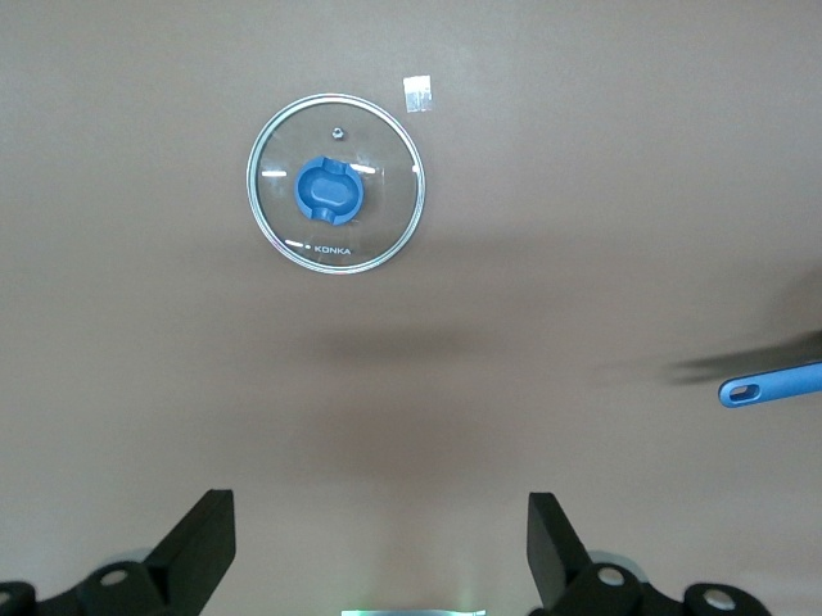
How deep is the lid relative to the fingertips, in the gripper's pointing direction? Round it. Answer: 12 inches more.
The lid is on the left or the right of the end effector? Answer: Going by the photo, left.
